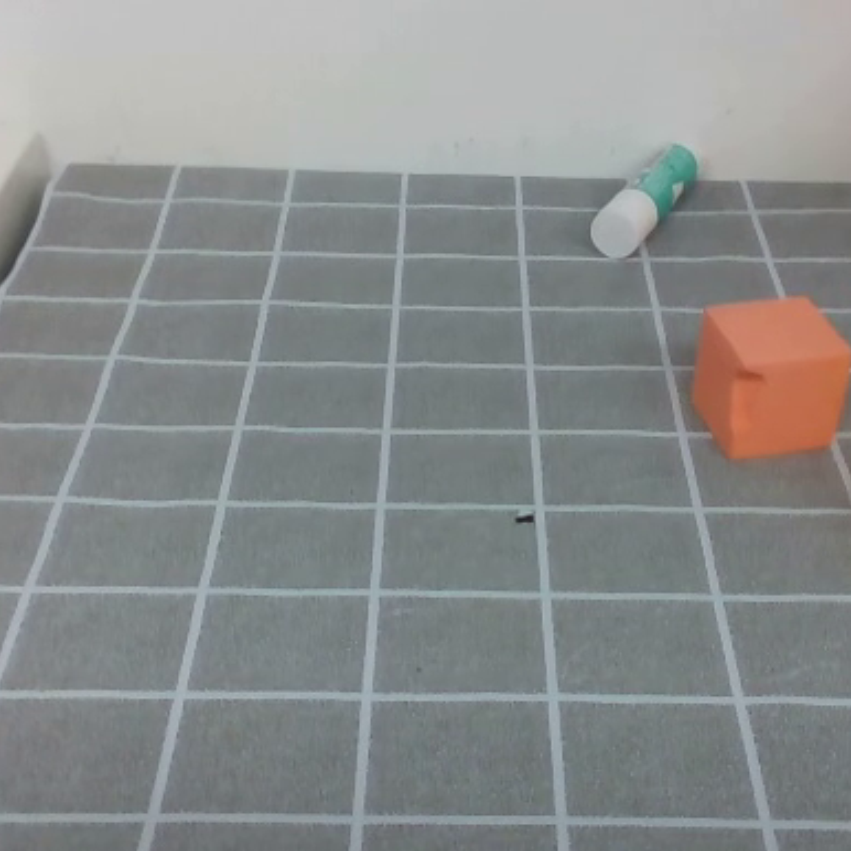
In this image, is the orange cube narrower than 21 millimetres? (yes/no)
No
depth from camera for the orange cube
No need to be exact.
Approx. 408 millimetres
